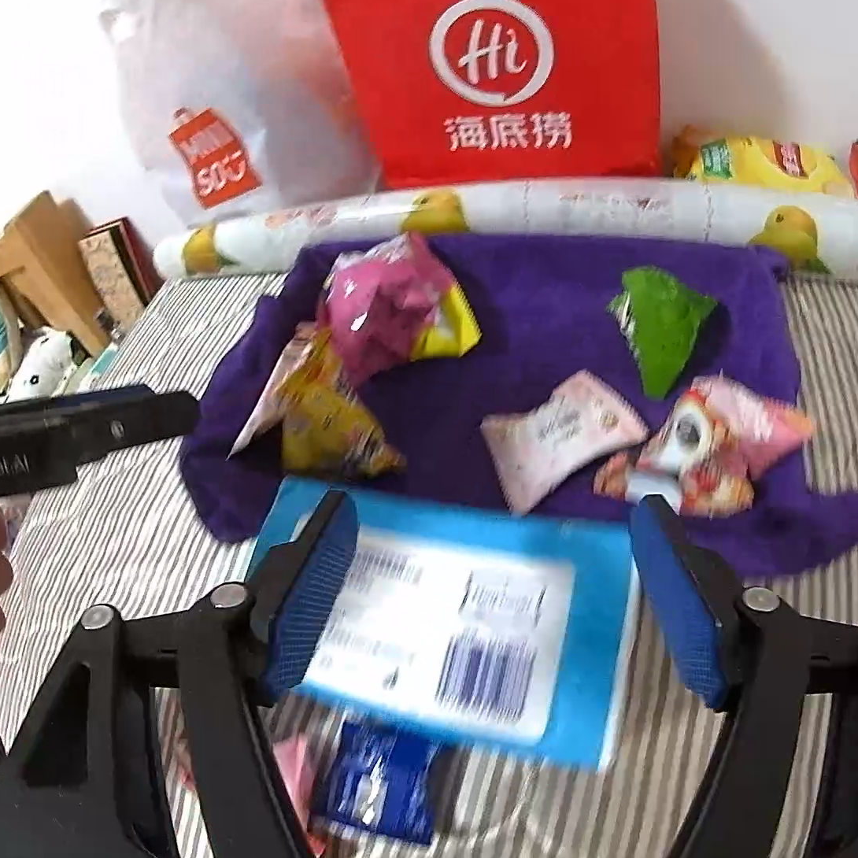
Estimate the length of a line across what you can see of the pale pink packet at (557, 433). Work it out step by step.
Real size ≈ 7.7 cm
Endpoints: (496, 471), (620, 395)
Size in the image = √((620 - 496)² + (471 - 395)²) = 145 px
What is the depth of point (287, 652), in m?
0.07
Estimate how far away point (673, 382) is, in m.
0.26
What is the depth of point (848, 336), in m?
0.27
